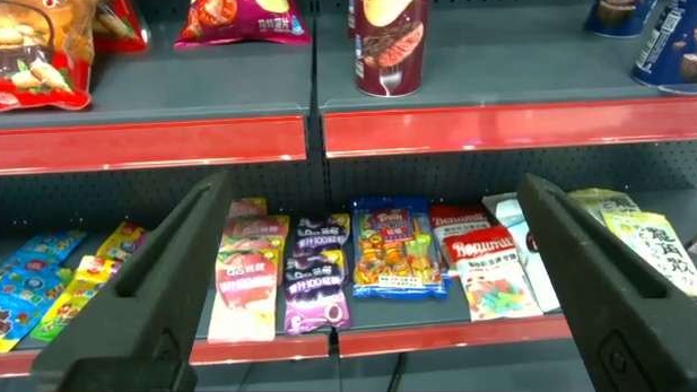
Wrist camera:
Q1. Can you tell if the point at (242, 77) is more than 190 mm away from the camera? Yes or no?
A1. yes

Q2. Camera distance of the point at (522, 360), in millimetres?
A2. approx. 957 mm

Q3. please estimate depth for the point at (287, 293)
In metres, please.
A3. approx. 0.645 m

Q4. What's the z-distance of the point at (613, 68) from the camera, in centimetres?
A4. approx. 37.7 cm

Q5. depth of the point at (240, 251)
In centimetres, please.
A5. approx. 68.7 cm

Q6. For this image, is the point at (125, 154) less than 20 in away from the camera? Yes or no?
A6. yes

